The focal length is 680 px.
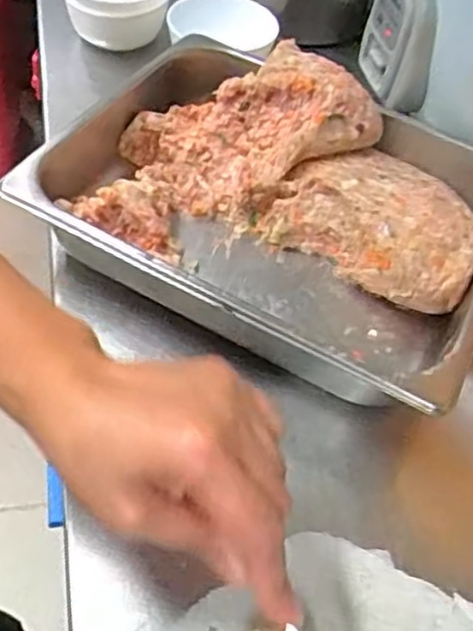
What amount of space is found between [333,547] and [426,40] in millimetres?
404

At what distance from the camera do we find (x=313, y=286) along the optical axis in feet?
1.663

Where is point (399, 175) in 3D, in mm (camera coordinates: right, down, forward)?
(127, -109, 524)

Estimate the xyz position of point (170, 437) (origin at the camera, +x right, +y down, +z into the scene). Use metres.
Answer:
(-0.026, 0.048, 0.273)

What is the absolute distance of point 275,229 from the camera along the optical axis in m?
0.516

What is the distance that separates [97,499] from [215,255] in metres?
0.262

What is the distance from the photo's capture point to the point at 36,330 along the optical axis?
31.1cm

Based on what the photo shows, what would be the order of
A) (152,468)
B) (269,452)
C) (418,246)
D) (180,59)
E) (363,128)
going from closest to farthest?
(152,468)
(269,452)
(418,246)
(363,128)
(180,59)

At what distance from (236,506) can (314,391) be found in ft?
0.631

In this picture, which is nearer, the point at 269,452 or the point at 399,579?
the point at 269,452

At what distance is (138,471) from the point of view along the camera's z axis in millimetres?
271

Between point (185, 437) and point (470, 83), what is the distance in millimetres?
411

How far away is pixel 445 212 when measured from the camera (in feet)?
1.634

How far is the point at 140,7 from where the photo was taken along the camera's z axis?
0.615 m

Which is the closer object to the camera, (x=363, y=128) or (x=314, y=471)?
(x=314, y=471)

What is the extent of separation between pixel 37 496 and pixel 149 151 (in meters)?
0.905

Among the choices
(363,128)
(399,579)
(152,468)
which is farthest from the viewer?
(363,128)

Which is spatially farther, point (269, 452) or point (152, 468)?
point (269, 452)

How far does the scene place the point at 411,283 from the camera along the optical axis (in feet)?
1.552

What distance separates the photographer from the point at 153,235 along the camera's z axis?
1.612ft

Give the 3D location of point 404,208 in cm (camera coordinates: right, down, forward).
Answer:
(12.1, -7.8, 48.9)

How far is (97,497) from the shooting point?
0.923 feet

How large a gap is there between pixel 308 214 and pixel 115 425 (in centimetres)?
28.3
